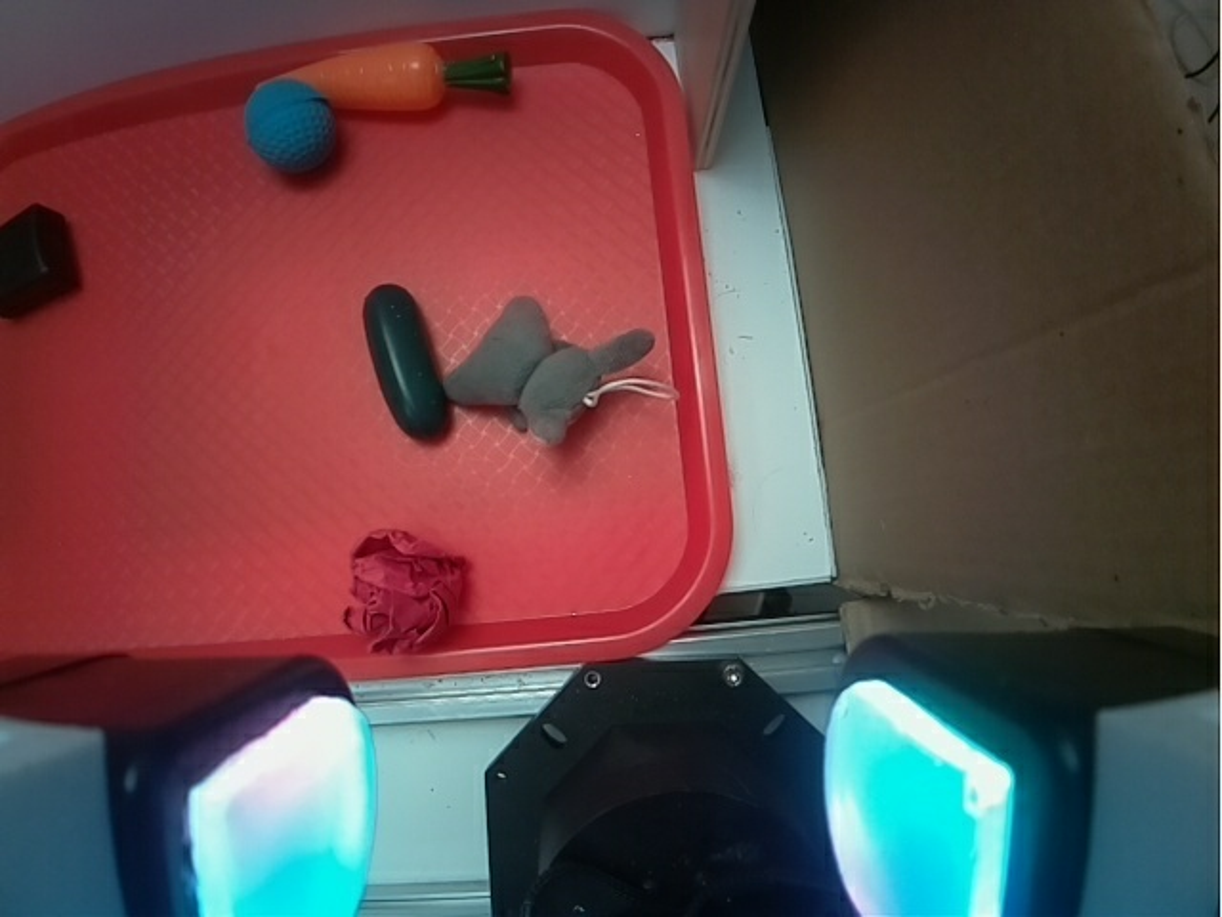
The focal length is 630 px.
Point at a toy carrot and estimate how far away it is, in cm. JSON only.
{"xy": [380, 75], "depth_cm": 28.9}
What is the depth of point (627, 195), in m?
0.298
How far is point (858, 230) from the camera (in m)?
0.227
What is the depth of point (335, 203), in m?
0.302
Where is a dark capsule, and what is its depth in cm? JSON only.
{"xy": [403, 358], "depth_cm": 27.5}
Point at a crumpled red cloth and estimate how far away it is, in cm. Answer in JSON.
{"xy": [403, 587], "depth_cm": 25.7}
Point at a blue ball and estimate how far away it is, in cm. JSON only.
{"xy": [291, 125], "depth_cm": 27.5}
